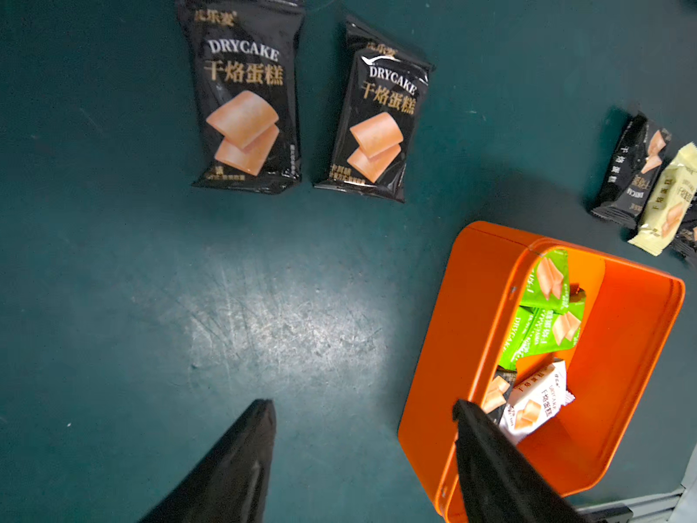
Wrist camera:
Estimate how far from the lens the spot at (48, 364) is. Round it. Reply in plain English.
Close to 14 centimetres.
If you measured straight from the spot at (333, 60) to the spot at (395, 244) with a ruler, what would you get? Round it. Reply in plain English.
~10 centimetres
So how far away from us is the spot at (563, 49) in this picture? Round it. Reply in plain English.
I'd estimate 18 centimetres.
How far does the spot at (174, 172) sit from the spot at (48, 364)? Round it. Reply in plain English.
It's about 10 centimetres.
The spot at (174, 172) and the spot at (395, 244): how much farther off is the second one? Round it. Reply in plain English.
Around 5 centimetres deeper.
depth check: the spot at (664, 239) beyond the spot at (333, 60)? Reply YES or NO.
YES
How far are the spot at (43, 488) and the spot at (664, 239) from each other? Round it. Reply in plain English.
About 48 centimetres, straight-line.
